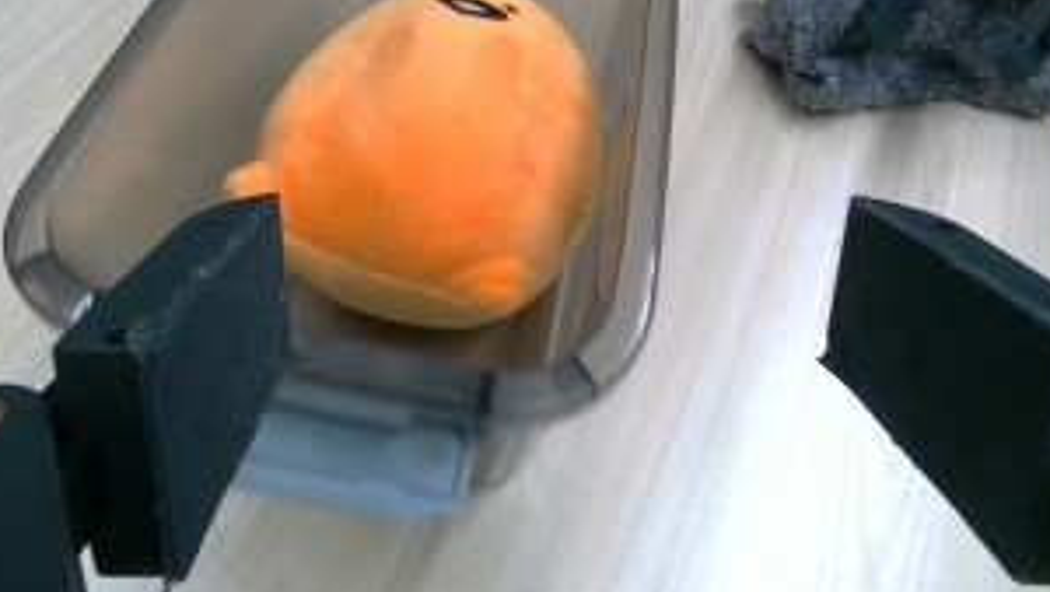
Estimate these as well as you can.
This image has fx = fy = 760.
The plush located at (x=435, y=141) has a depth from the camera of 24.6 cm.
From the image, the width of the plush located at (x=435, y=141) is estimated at 13.4 cm.
